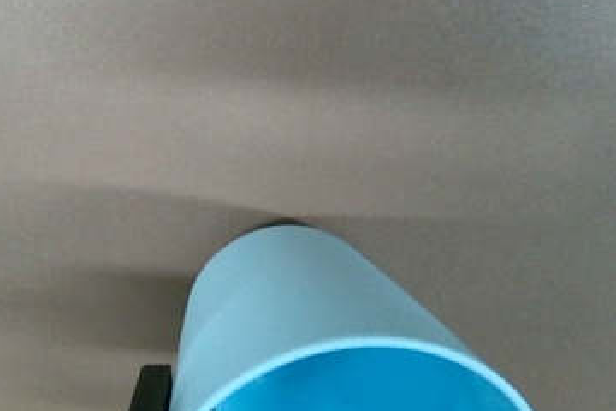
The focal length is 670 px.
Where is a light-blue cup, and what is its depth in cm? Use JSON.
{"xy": [408, 389], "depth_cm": 17.5}
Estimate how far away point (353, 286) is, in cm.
14.5
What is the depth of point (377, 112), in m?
0.19
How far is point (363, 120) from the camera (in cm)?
18.7
